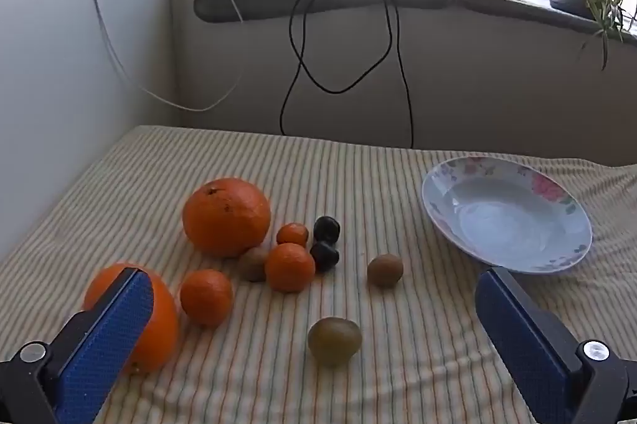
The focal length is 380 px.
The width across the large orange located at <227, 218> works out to 7.2 cm.
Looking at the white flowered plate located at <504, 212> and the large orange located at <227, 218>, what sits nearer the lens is the large orange.
